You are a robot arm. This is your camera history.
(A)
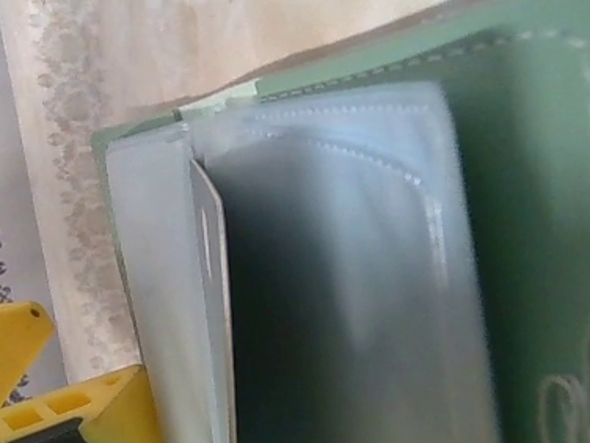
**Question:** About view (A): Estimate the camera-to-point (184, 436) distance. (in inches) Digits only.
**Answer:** 5.6

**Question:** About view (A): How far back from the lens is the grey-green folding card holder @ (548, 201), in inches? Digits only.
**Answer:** 2.0

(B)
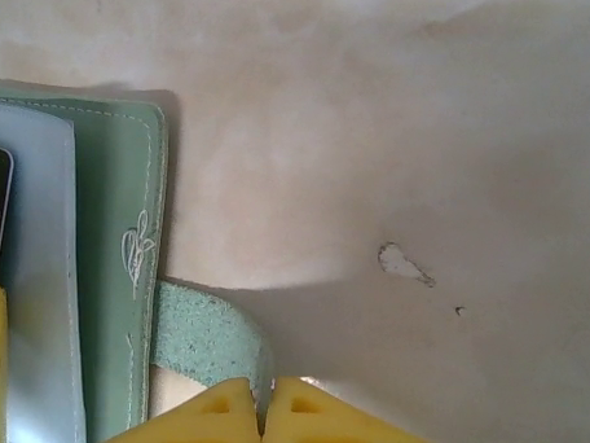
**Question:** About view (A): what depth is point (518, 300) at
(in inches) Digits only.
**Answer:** 2.2

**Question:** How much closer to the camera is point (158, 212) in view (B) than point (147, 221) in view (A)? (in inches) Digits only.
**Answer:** 1.3

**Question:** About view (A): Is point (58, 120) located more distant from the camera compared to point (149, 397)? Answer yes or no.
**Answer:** yes

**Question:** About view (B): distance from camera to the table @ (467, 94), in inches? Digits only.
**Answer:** 3.7

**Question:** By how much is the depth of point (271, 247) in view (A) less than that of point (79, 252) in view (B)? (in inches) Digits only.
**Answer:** 1.3

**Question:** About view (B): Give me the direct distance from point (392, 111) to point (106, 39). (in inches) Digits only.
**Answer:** 2.8

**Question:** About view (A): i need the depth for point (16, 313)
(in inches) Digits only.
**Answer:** 9.3

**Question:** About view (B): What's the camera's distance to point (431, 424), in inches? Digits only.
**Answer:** 4.0

